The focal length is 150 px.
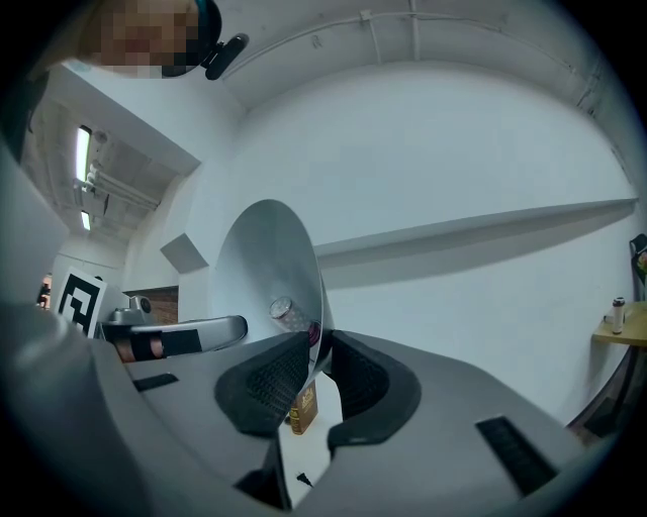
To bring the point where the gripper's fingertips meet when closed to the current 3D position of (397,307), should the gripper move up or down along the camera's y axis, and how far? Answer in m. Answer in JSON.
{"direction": "down", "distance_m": 0.139}

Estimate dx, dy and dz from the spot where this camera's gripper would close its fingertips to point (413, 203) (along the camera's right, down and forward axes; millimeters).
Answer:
(301, -224, 332)

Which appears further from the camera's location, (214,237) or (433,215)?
(214,237)

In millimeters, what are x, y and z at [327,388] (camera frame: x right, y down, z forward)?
(18, 564, 534)

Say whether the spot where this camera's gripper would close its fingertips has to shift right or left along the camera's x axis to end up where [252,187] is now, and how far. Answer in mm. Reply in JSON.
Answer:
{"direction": "left", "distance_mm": 363}

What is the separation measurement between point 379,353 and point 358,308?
53.8cm

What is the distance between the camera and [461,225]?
0.435 meters

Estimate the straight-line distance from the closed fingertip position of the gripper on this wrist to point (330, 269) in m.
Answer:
0.545

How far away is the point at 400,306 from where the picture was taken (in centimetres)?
52.2

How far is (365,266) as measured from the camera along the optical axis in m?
0.603

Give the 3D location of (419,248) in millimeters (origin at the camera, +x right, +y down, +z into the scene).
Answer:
(377, -29, 544)

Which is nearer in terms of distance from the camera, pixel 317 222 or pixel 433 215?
pixel 433 215

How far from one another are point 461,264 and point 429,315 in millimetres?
237

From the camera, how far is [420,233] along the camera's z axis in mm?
491

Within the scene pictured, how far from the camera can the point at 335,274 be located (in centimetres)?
63.8

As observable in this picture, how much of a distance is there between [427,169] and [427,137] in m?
0.187

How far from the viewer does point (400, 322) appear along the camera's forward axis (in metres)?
0.509

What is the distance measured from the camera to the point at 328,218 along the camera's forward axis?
0.528 meters

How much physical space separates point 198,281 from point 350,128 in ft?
3.586

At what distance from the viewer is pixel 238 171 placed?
823 mm

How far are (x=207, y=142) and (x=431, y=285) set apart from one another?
60.20 inches

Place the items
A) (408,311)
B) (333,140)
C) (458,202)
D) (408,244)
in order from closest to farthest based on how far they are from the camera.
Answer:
(458,202) → (408,311) → (408,244) → (333,140)

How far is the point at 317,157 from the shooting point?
24.27 inches

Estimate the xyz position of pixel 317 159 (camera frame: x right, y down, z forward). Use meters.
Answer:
(-0.022, -0.433, 0.613)

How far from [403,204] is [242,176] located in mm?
873

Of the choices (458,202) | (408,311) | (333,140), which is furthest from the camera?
(333,140)
